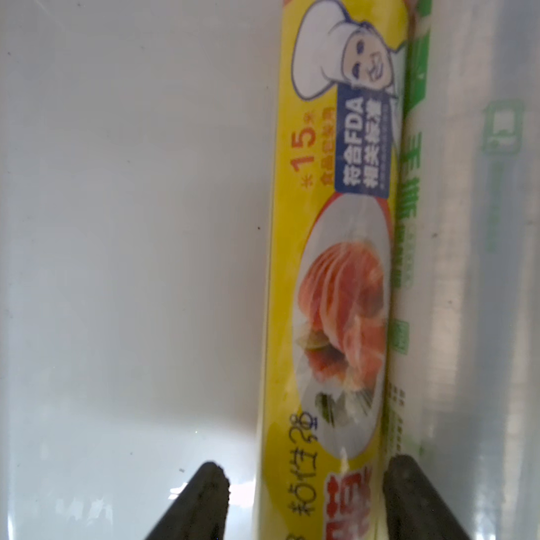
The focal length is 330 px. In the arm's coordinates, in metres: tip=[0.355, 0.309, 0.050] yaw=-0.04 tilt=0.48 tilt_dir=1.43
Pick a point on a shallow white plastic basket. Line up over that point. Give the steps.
Shallow white plastic basket: at (46, 141)
Spot straight below the gripper: (301, 483)
Offset right in the image ≈ -0.091 m
Offset up in the image ≈ 0.102 m
Image right, in the arm's axes = (cos(yaw), sin(yaw)) = (cos(-0.04), sin(-0.04)) = (0.999, -0.040)
Image up, in the arm's axes = (-sin(yaw), cos(yaw)) = (0.040, 0.999)
Move = offset right * image right + offset up * image up = -0.091 * (0.999, -0.040) + 0.102 * (0.040, 0.999) = (-0.087, 0.106) m
Goal = tip + move = (0.355, 0.309) + (-0.087, 0.106) = (0.268, 0.415) m
Distance to move = sqrt((-0.087)^2 + 0.106^2) = 0.137 m
Lined up before moving (within 0.02 m)? 0.137 >= 0.02, so no
